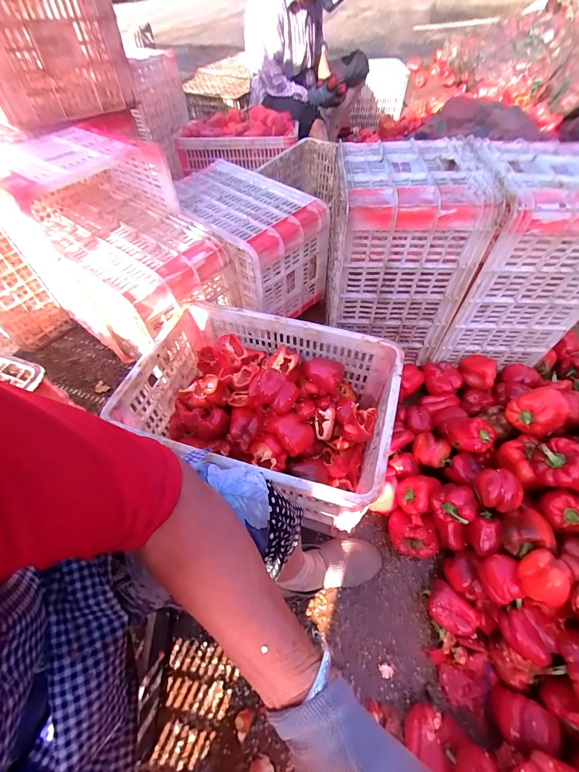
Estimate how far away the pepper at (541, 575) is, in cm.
52.6
